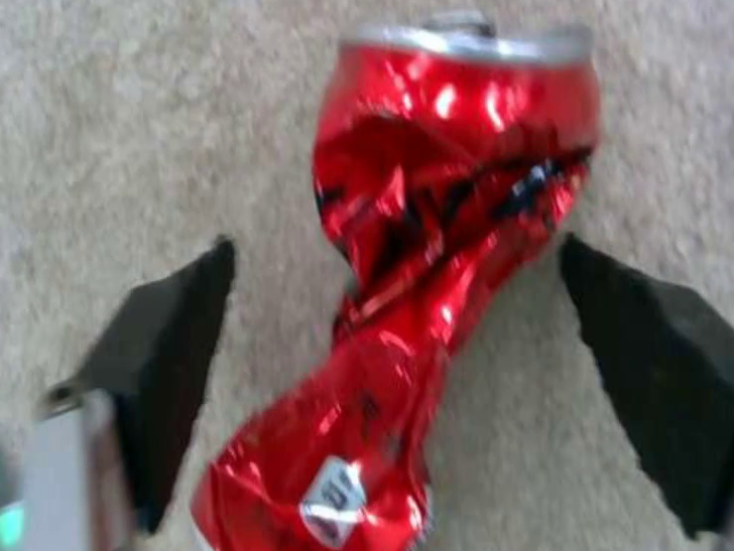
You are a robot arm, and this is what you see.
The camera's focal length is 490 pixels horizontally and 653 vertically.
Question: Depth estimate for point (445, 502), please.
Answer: 4.9 inches

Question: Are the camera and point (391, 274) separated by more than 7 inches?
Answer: nope

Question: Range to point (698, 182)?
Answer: 4.2 inches

